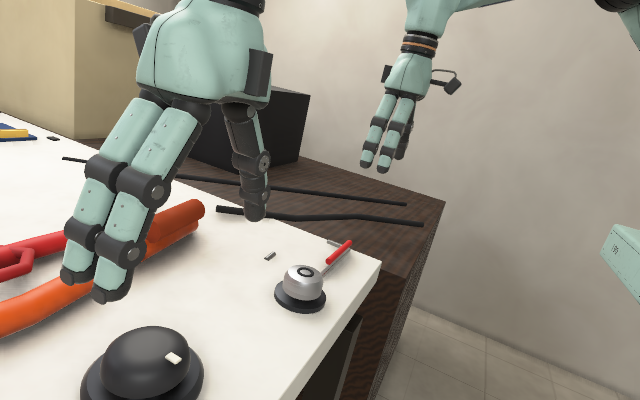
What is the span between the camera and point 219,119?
127.1 centimetres

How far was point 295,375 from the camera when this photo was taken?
416 millimetres

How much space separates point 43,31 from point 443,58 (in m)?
1.620

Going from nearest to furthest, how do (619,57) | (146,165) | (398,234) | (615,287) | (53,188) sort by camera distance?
(146,165), (53,188), (398,234), (619,57), (615,287)

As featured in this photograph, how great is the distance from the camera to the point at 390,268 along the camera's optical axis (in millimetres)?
851

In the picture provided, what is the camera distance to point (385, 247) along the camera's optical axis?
961 millimetres

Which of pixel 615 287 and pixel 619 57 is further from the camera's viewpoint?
pixel 615 287

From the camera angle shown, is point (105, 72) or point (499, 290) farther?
point (499, 290)

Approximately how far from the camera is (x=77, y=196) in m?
0.729

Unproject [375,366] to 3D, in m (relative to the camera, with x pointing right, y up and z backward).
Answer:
(0.135, -0.406, -0.898)

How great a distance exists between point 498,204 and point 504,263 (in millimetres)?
305

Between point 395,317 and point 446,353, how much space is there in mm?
1047

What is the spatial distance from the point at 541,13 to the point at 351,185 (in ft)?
3.682

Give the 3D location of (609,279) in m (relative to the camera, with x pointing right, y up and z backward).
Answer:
(1.325, -0.364, -1.684)

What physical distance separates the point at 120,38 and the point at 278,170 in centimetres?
72.2

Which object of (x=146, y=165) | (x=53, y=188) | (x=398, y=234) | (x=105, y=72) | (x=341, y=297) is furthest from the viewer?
(x=105, y=72)

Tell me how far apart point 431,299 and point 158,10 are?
235.9 centimetres

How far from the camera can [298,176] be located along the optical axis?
1.443m

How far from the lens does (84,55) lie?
3.958ft

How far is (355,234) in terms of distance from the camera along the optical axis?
1002mm

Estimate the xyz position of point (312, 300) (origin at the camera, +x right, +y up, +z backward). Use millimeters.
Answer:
(-11, -149, -546)

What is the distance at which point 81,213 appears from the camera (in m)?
0.235

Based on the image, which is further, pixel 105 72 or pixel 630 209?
pixel 630 209
